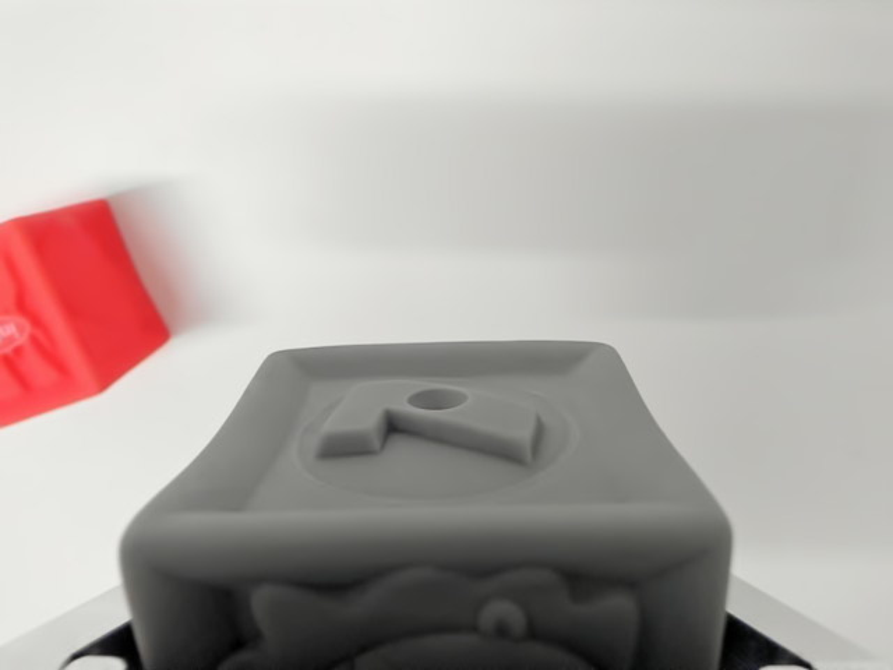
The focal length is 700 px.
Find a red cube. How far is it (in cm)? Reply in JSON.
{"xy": [67, 310], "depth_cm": 20.4}
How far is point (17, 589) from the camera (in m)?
0.29
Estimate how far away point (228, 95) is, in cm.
23.4
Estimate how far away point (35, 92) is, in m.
0.23
